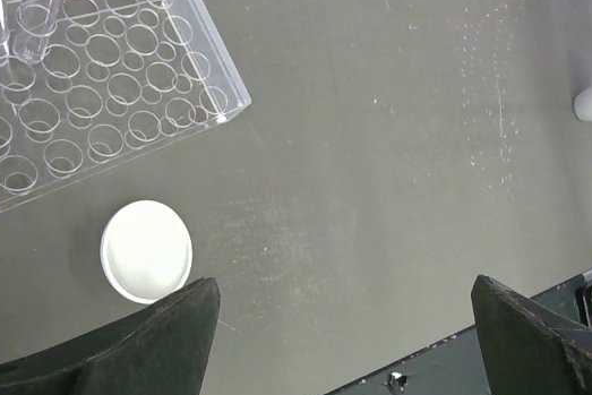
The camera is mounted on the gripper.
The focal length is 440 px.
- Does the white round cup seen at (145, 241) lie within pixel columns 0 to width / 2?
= yes
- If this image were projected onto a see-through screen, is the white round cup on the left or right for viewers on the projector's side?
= left
